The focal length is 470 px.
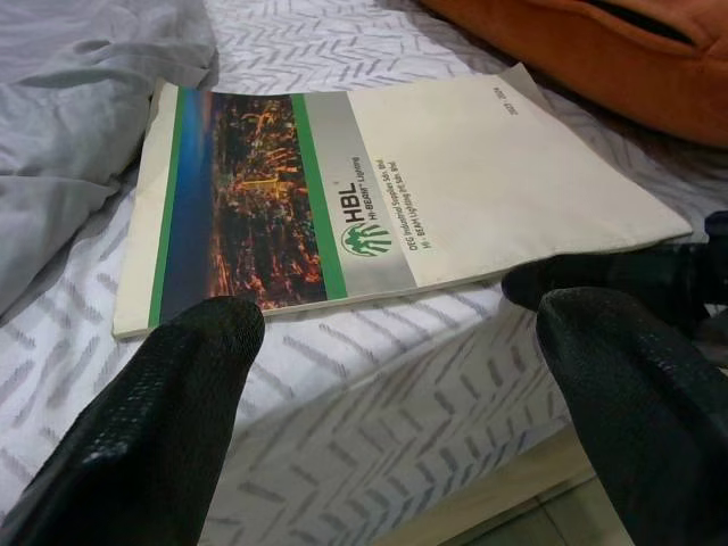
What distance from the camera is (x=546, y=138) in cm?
29.8

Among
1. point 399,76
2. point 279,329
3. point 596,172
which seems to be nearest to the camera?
point 279,329

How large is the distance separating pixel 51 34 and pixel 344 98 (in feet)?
0.952

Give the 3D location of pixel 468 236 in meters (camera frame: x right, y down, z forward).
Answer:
(0.055, -0.020, 0.245)

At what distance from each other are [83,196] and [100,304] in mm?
63

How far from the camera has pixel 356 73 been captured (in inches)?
15.15

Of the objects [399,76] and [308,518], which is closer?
[308,518]

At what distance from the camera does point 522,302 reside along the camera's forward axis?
8.54 inches

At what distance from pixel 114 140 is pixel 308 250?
0.129 m

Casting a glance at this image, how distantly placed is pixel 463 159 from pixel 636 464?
0.242 meters

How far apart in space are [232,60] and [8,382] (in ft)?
1.106

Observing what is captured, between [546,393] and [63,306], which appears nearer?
[63,306]

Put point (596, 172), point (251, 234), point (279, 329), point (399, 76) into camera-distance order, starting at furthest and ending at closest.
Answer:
1. point (399, 76)
2. point (596, 172)
3. point (251, 234)
4. point (279, 329)

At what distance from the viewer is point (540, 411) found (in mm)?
300

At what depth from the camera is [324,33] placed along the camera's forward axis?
460mm

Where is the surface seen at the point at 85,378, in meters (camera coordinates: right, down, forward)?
(-0.117, 0.044, 0.191)

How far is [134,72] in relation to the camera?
27.4 cm

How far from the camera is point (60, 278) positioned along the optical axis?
0.221 meters

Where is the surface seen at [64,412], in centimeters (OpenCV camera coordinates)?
(-12.1, 5.6, 18.2)

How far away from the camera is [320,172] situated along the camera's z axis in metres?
0.280

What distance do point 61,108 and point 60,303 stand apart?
0.106 metres

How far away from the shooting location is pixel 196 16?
18.07 inches
